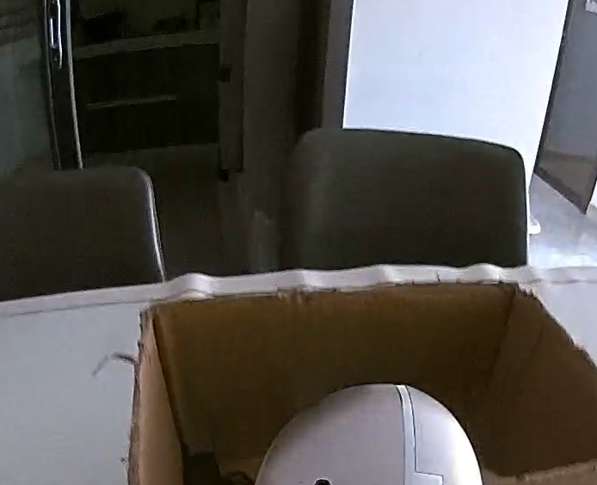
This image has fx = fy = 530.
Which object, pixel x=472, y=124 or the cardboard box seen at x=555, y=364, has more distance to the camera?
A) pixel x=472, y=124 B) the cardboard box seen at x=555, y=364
A
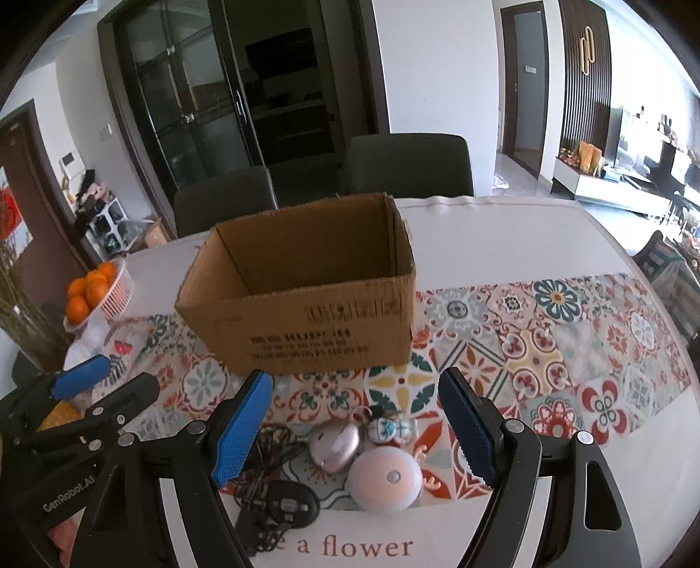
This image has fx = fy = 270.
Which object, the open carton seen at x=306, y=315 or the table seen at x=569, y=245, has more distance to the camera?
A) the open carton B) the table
B
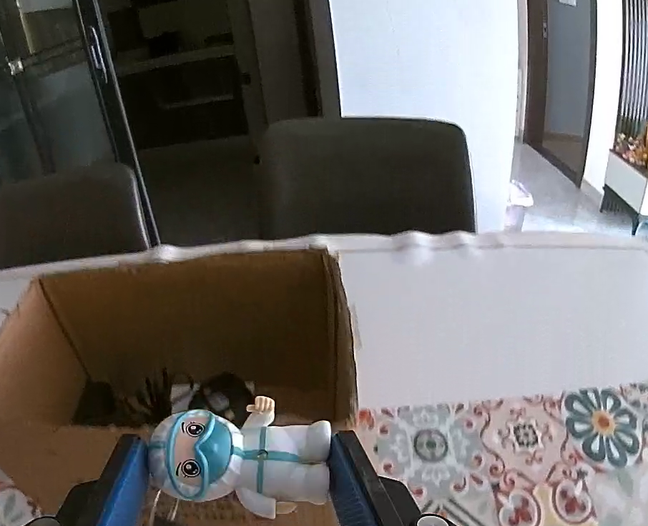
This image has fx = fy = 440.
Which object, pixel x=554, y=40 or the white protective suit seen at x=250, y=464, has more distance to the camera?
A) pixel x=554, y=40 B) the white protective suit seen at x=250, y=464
A
